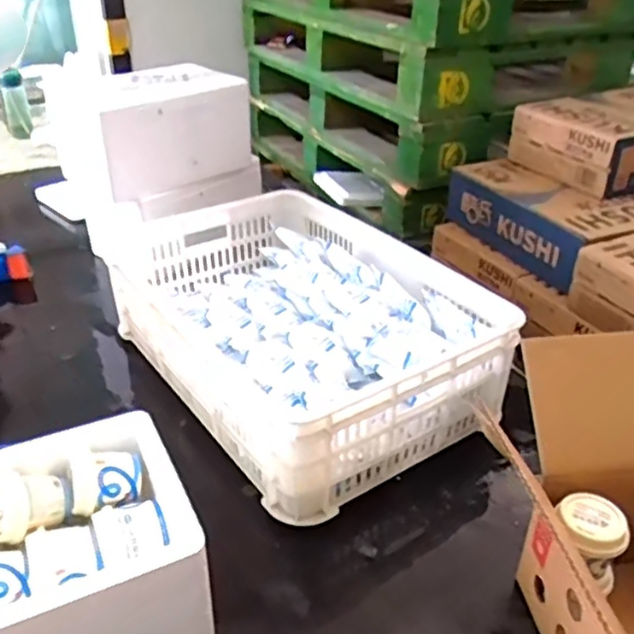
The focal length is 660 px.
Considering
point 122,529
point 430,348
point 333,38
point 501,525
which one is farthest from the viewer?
point 333,38

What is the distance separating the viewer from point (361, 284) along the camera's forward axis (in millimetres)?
1079

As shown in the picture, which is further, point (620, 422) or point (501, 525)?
point (501, 525)

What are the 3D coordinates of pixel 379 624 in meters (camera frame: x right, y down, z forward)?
(0.067, 0.326, 0.702)

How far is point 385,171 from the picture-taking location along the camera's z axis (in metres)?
1.575

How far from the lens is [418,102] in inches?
55.13

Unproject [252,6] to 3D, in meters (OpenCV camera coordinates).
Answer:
(-0.191, -0.921, 1.963)

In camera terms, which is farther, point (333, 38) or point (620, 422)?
point (333, 38)

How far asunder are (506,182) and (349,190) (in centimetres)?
46.8

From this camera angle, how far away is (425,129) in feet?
4.631

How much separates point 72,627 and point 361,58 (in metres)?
1.339

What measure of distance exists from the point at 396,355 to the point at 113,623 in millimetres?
480

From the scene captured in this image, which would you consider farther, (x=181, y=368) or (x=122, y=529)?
(x=181, y=368)

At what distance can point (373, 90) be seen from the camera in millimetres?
1539

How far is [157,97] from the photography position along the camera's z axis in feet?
3.953

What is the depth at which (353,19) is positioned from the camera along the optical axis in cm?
153.5

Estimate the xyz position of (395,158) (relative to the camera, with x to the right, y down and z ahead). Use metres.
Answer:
(0.184, -0.374, 1.560)

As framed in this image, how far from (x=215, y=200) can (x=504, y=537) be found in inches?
34.99

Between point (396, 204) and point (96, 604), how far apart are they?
1.141 m

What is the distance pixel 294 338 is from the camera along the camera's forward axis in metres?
0.996

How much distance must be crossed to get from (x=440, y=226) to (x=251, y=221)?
17.93 inches

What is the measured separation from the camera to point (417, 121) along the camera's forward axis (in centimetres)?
141.2

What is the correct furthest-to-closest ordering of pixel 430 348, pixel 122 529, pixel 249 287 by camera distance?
pixel 249 287
pixel 430 348
pixel 122 529
